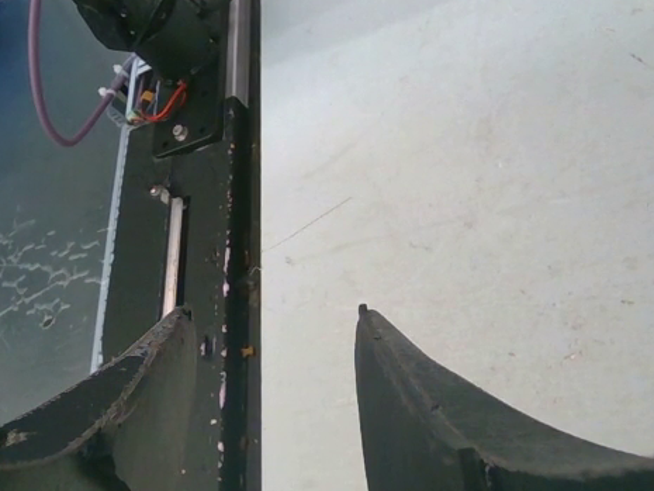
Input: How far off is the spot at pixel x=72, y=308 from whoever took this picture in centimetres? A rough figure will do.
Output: 50
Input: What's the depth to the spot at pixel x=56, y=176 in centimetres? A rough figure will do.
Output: 59
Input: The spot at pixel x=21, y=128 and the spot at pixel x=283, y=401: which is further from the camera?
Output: spot at pixel x=21, y=128
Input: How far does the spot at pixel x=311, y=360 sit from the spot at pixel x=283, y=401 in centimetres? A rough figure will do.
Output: 3
